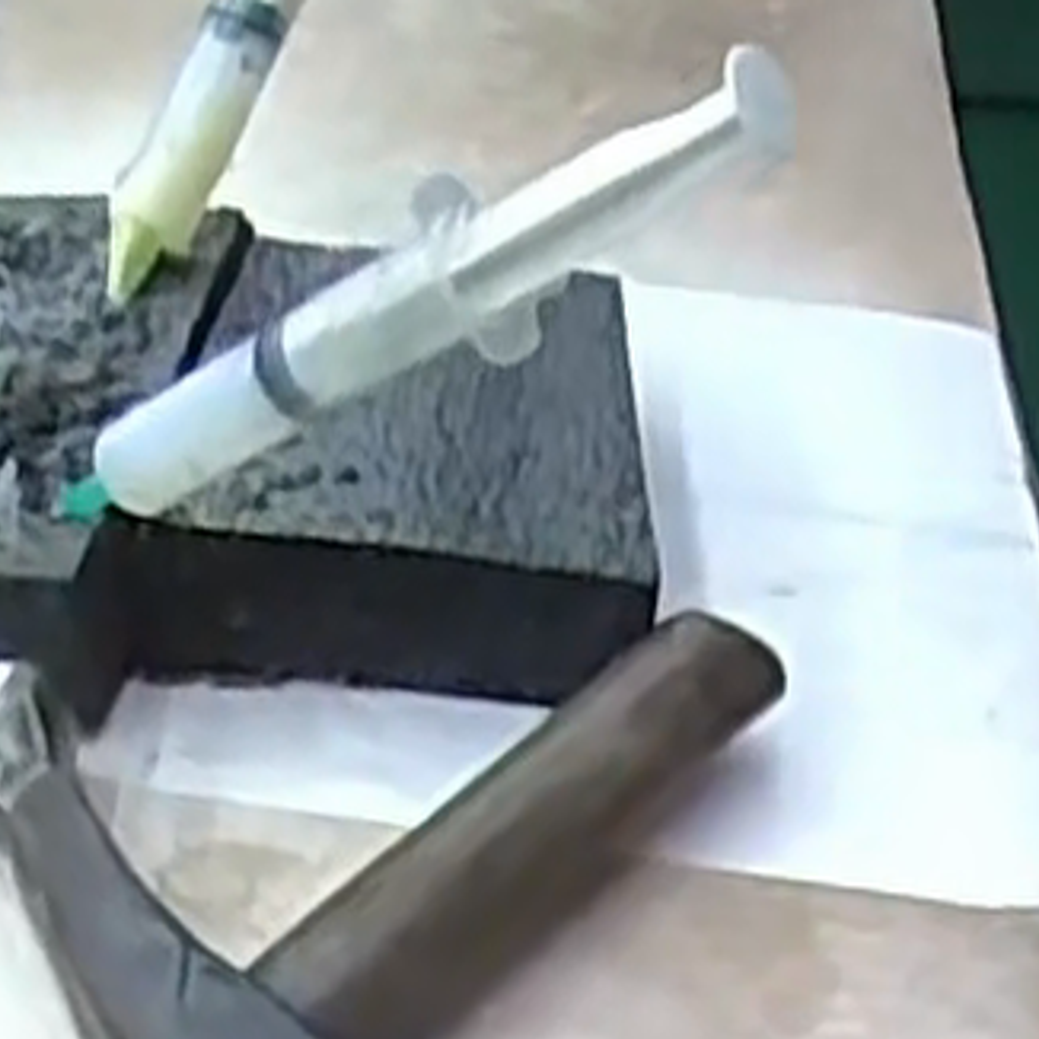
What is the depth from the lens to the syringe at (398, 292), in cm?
34.2
